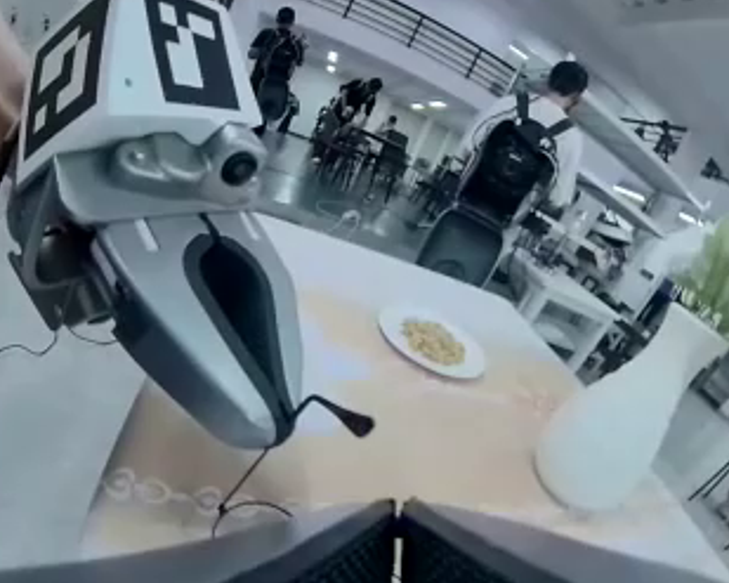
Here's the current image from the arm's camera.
Q1. Point (x=355, y=1) vs point (x=590, y=253): is the first one nearer the camera? True or false?
A1. False.

Q2. Point (x=116, y=480) vs point (x=527, y=197): is the first one nearer the camera? True or false?
A2. True.

Q3. Point (x=550, y=126) vs point (x=435, y=499): is the first one nearer the camera? True or false?
A3. False.

Q4. What's the range from the camera to point (x=659, y=303) (m)? Answer in a sentence.
A4. That's 3.23 m.

Q5. Determine the distance from point (x=590, y=253) to point (x=527, y=197). Give it in m. Answer in a sentence.
A5. It comes to 1.78 m.

